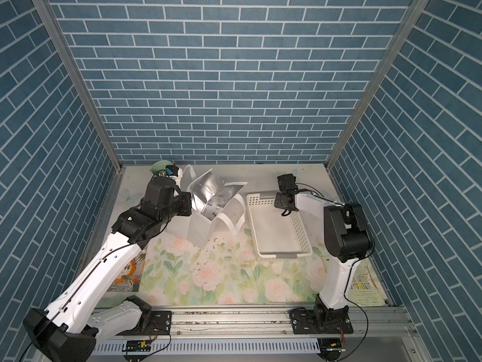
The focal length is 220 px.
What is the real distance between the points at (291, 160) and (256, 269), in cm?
67.0
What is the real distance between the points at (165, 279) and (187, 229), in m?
0.206
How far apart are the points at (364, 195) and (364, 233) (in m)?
0.535
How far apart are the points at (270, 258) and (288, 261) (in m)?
0.089
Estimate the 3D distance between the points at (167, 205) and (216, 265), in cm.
44.9
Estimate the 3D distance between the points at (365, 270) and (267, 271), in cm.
38.2
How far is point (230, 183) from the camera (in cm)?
82.3
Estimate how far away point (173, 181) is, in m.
0.553
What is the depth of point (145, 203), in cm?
52.5
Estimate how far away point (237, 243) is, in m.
0.942
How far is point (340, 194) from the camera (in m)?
1.178
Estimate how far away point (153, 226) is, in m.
0.495
